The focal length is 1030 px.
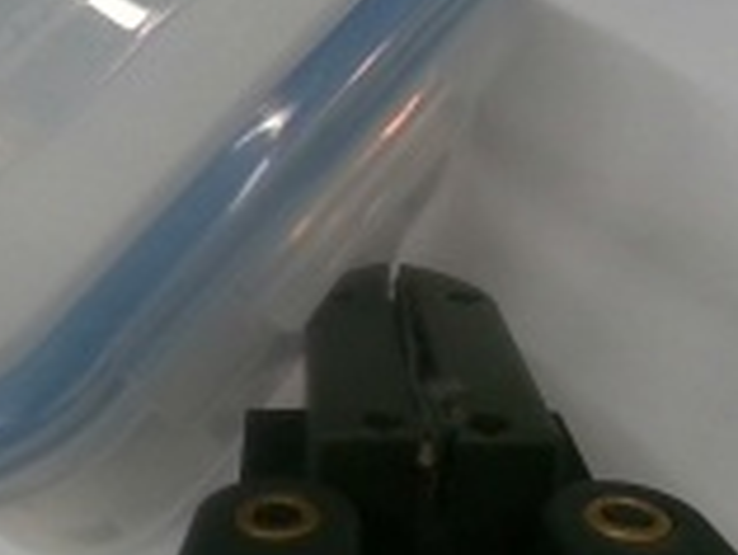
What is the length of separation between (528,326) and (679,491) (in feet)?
0.085

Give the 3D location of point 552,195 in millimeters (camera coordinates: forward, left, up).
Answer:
(138, -24, 11)

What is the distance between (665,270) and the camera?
0.432 feet

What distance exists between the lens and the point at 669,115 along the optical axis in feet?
0.470

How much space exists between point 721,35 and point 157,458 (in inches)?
3.87

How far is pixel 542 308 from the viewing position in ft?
0.426

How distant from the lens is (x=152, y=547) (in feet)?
0.375

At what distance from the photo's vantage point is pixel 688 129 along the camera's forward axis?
14.2 cm

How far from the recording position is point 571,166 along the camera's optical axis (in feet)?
0.459

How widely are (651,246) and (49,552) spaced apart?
83 mm

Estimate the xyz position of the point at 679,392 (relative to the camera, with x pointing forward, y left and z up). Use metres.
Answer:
(0.124, -0.036, -0.014)

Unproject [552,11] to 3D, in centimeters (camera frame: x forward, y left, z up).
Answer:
(15.3, -2.6, 3.9)

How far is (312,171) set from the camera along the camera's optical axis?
80 mm

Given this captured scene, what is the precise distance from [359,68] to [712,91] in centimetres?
8.0

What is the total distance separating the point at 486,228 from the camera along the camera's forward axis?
0.136m

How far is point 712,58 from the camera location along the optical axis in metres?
0.147
